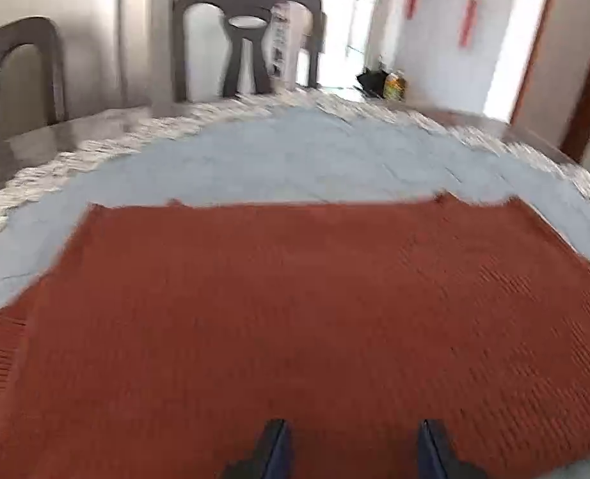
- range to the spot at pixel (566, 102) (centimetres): 219.1
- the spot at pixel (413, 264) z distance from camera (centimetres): 21.4
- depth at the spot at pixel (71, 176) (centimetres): 31.7
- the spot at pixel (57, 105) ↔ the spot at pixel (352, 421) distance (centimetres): 71.4
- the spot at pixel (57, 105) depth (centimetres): 58.6
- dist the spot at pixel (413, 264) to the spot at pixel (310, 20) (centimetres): 88.9
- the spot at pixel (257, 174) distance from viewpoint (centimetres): 31.1
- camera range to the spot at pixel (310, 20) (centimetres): 89.2
